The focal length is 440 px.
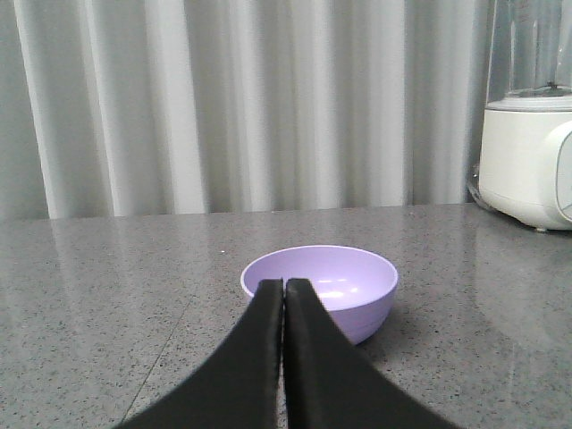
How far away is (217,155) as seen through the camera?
2.638 feet

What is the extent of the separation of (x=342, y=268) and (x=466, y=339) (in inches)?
4.73

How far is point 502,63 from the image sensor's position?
0.683 m

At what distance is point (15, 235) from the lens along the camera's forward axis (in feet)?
2.420

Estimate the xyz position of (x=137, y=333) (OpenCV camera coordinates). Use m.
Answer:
(-0.136, 0.121, 0.407)

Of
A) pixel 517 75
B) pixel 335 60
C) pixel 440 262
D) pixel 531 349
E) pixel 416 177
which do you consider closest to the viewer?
pixel 531 349

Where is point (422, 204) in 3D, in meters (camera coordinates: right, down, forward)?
(0.249, 0.007, 0.816)

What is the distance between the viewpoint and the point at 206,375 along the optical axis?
73 millimetres

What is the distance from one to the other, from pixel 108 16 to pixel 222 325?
0.586 m

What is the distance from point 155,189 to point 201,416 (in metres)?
0.815

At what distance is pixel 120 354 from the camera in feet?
1.234

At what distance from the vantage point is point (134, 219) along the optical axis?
0.790 metres

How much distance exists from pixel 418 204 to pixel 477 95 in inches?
8.23

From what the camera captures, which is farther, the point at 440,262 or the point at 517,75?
the point at 517,75

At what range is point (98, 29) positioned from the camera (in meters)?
0.739

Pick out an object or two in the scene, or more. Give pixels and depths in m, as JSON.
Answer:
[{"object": "white appliance", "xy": [527, 161], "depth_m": 0.585}]

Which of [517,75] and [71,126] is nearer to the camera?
[517,75]

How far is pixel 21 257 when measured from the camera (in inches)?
24.79
